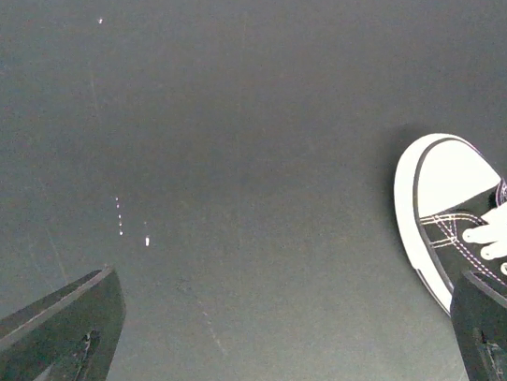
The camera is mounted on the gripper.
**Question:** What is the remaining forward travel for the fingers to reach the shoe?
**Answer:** roughly 14.6 centimeters

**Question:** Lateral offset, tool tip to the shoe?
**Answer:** 12.3 centimeters to the right

